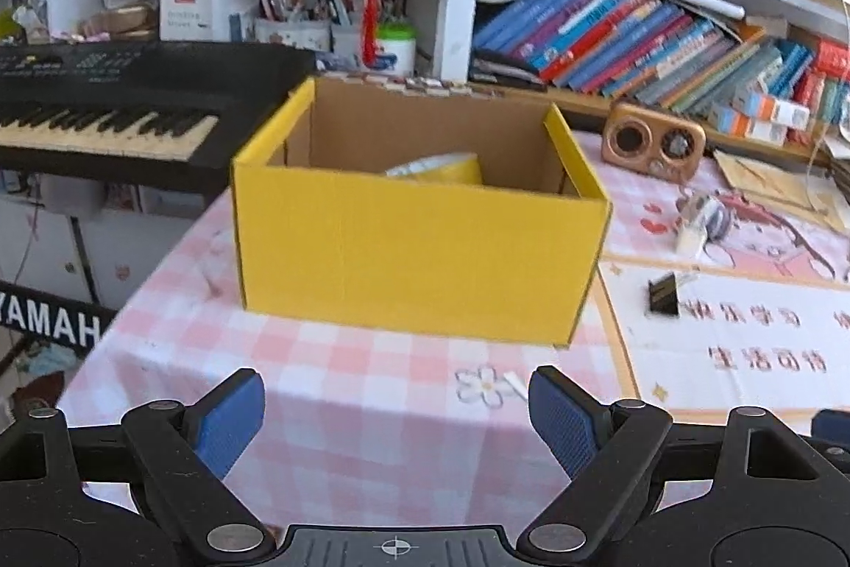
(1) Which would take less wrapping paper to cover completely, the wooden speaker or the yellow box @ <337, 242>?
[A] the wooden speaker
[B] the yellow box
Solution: A
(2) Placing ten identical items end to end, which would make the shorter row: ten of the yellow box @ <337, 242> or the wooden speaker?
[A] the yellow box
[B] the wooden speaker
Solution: B
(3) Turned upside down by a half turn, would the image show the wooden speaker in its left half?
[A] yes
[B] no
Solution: A
